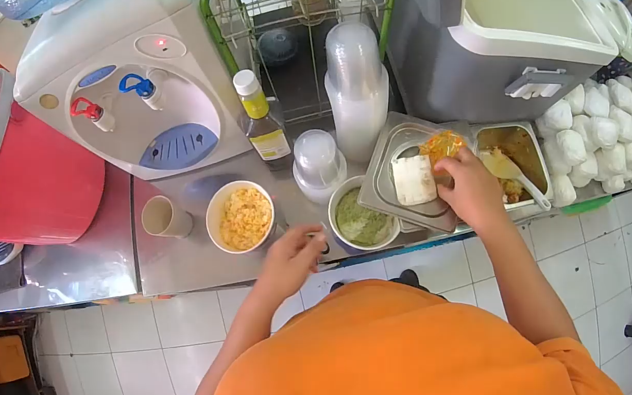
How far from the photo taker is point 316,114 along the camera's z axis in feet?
2.052

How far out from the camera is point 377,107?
1.571 ft

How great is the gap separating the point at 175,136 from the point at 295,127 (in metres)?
0.245

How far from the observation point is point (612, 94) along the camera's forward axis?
0.520 metres

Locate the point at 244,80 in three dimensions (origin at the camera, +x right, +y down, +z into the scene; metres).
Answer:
(-0.096, -0.154, 0.391)

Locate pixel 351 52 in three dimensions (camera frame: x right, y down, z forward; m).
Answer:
(0.039, -0.180, 0.360)

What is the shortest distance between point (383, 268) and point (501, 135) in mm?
929

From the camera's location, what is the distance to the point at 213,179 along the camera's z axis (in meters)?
0.699

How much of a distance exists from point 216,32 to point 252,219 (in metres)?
0.344

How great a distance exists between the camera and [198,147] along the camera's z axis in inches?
22.38

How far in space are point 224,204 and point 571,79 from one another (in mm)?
658

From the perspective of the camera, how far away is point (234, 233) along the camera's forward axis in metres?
0.584

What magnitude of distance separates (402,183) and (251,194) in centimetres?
27.6

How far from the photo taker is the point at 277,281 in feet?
1.302

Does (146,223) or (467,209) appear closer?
(467,209)

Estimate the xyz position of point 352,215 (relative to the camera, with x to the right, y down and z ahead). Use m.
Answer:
(0.063, 0.031, 0.558)

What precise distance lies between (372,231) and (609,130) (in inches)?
22.40

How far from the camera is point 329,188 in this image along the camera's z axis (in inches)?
21.93

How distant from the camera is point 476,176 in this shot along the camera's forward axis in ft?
1.287
